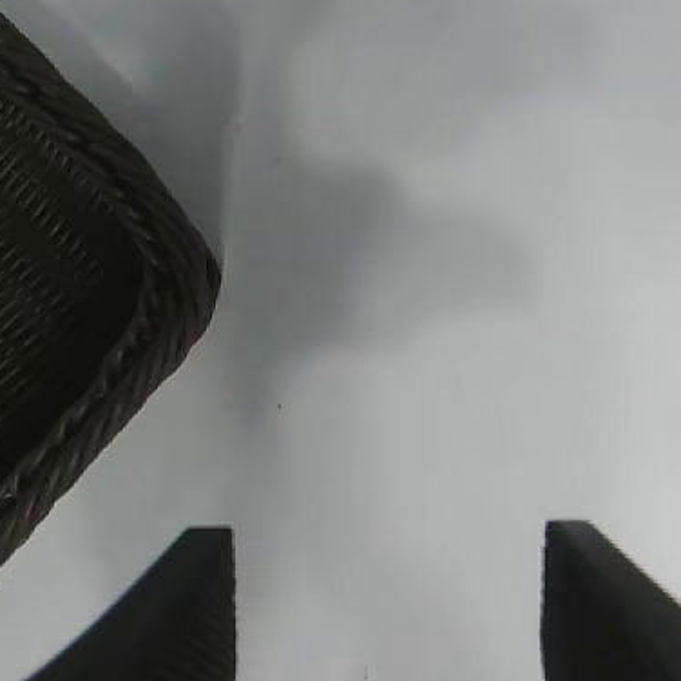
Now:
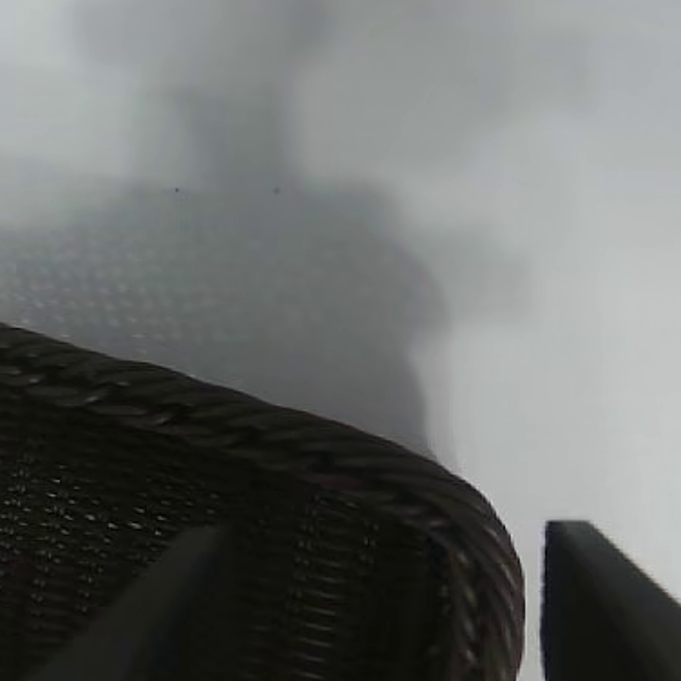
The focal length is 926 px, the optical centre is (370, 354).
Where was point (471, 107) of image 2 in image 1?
[467, 83]
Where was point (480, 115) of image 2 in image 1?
[476, 90]
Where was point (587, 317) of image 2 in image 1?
[586, 293]
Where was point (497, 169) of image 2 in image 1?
[493, 145]
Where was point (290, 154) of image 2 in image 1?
[286, 134]
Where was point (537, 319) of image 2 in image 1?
[535, 295]
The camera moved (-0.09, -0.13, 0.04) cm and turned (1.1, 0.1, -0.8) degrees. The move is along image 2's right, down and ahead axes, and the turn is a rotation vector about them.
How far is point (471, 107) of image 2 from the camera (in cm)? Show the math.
In image 1: (467, 83)
Lens distortion: small
Without the rotation = (467, 83) rotated by (-1.1, -0.1, 0.8) degrees = (468, 104)
Shift in x = 468 - 471 = -3 px, too small to triangulate
Estimated depth ≈ 33.4 cm
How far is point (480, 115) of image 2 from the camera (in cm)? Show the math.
In image 1: (476, 90)
Lens distortion: small
Without the rotation = (476, 90) rotated by (-1.1, -0.1, 0.8) degrees = (477, 111)
Shift in y = 111 - 115 = -4 px, too small to triangulate
Estimated depth ≈ 33.3 cm
